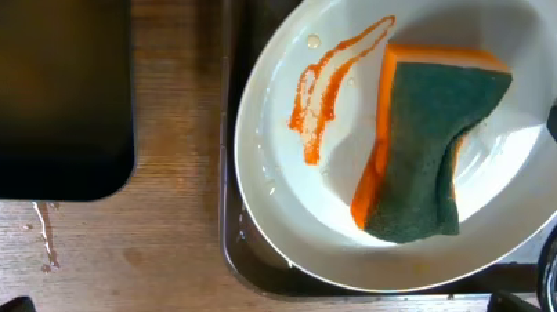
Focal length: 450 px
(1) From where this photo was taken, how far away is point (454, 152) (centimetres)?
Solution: 22.1 cm
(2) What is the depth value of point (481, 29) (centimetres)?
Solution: 22.5 cm
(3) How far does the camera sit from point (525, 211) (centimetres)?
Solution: 26.8 cm
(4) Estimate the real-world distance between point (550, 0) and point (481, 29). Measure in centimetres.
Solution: 3.1 cm
